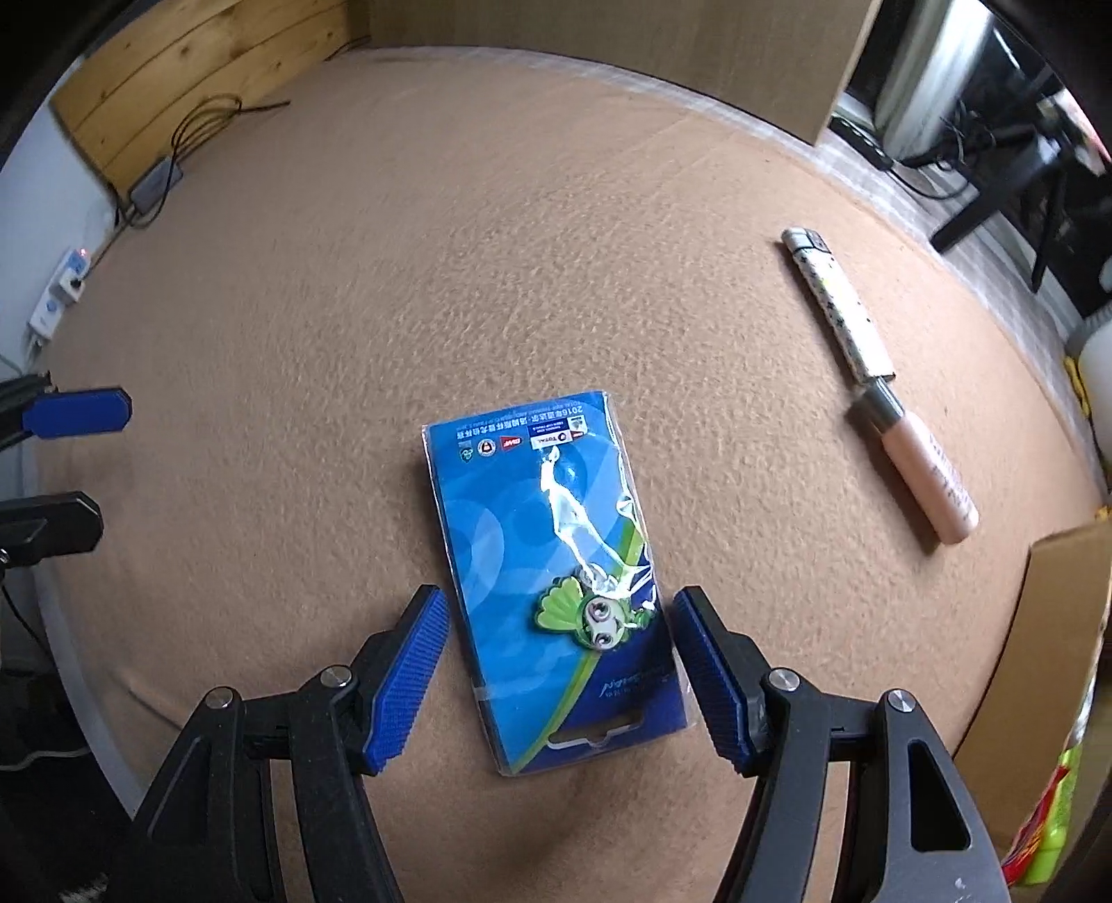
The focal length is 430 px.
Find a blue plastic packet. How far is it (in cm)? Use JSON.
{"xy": [569, 644], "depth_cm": 11.4}
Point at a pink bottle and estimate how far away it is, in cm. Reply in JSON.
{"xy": [912, 449], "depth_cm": 11.8}
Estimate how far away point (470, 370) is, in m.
0.146
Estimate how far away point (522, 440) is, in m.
0.128
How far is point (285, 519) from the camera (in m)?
0.134
